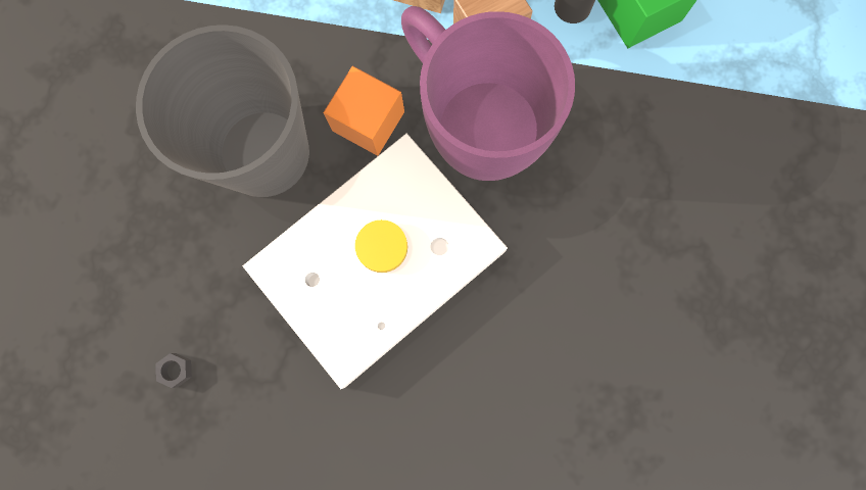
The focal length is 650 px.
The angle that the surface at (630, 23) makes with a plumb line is 0 degrees.
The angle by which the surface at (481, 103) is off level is 0 degrees.
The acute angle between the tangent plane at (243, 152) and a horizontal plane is 0 degrees.
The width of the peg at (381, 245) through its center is 2.8 cm.
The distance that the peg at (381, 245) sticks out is 0.7 cm.
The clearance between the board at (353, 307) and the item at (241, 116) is 2.0 cm.
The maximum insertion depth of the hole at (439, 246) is 0.4 cm.
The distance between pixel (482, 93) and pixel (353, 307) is 14.5 cm.
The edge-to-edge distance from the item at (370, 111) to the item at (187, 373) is 15.1 cm.
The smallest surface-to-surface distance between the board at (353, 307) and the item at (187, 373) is 5.6 cm.
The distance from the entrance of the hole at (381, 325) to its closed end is 0.4 cm.
